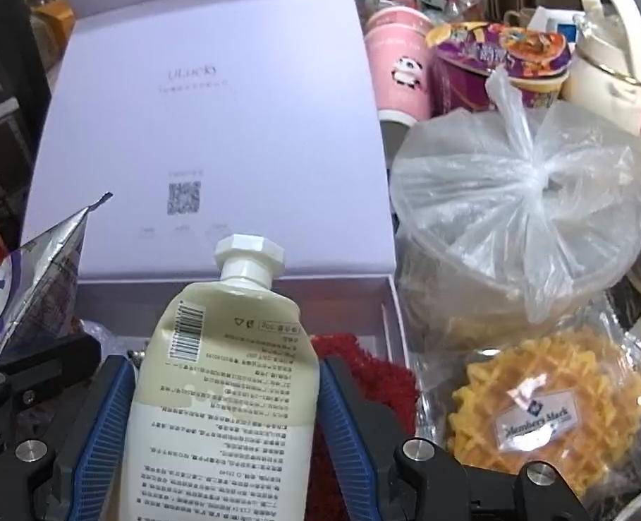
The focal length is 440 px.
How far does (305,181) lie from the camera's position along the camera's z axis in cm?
22.9

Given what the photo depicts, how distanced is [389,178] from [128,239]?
14.7cm

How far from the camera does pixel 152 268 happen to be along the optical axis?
218mm

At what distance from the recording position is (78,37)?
268 mm

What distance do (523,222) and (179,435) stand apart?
0.17 metres

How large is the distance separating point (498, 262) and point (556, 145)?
3.25 inches

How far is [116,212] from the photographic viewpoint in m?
0.23

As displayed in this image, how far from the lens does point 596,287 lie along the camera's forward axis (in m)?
0.17

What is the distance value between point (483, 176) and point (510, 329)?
7.5 cm

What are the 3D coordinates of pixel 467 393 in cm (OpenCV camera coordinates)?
(7.2, 6.2, 19.3)

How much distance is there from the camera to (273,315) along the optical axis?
11.4 cm

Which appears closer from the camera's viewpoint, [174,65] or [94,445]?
[94,445]

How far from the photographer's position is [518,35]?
342mm

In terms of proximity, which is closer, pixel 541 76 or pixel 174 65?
pixel 174 65

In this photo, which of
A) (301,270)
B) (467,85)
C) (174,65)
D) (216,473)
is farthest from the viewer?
(467,85)

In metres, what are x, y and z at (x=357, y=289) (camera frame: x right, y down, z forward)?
(0.019, 0.015, 0.224)

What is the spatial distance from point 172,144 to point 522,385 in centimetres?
22.7

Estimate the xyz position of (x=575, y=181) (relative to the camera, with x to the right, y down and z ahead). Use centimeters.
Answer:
(13.2, -3.8, 19.2)

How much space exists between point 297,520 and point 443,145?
196 millimetres

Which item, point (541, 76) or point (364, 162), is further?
point (541, 76)

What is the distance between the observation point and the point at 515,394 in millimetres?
181

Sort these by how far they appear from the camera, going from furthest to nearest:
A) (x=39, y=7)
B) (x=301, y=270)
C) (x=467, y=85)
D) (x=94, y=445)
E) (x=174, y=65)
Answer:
(x=39, y=7) > (x=467, y=85) > (x=174, y=65) > (x=301, y=270) > (x=94, y=445)

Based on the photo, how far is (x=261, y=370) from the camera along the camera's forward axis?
0.360ft
